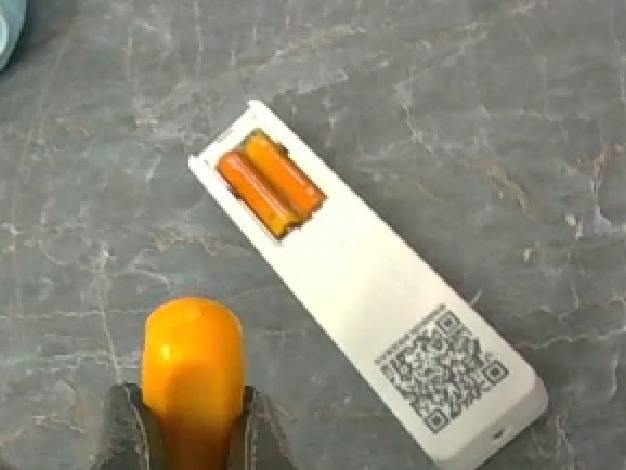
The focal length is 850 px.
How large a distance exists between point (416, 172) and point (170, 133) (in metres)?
0.112

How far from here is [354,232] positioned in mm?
264

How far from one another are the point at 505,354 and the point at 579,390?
2.6 centimetres

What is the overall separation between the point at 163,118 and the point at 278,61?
5.4cm

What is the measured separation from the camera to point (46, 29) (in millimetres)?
424

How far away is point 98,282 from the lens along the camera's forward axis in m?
0.327

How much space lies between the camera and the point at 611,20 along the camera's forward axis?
0.287 m

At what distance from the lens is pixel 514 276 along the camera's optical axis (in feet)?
0.845

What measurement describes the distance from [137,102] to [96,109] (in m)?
0.024

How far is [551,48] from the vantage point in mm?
292

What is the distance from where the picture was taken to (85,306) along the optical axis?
1.061 ft

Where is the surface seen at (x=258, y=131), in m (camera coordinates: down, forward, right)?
(-0.036, 0.302, -0.020)

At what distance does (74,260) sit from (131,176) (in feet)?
0.137

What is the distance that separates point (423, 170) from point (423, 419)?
0.311 feet

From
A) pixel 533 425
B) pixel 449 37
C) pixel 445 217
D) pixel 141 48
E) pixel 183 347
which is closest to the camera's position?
pixel 183 347

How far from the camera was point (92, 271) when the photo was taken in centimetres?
33.0

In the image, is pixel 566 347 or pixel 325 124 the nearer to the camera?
pixel 566 347

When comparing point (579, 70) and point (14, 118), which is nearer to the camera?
point (579, 70)

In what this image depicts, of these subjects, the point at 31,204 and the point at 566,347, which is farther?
the point at 31,204

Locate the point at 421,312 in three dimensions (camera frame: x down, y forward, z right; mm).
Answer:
(22, 241, 30)

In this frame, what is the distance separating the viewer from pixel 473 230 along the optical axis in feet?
0.889

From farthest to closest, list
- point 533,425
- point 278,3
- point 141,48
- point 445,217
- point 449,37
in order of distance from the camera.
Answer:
point 141,48 → point 278,3 → point 449,37 → point 445,217 → point 533,425

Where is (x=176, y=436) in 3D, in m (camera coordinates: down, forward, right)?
(0.031, 0.128, -0.021)
